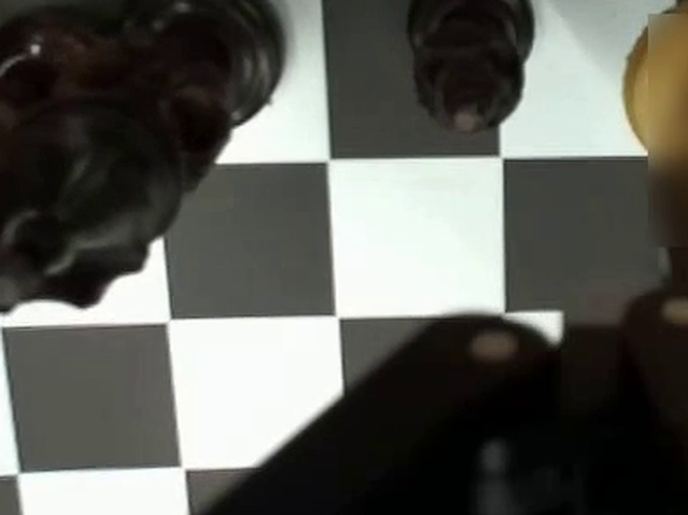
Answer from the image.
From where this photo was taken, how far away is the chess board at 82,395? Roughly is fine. Around 33 cm.
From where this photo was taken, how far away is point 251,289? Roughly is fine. Around 31 cm.
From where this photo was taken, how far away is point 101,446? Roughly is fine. Around 33 cm.
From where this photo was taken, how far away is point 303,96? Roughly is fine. Around 29 cm.
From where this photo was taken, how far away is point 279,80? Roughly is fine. Around 29 cm.
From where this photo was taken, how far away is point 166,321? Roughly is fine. Around 32 cm.
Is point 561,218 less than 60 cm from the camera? Yes.
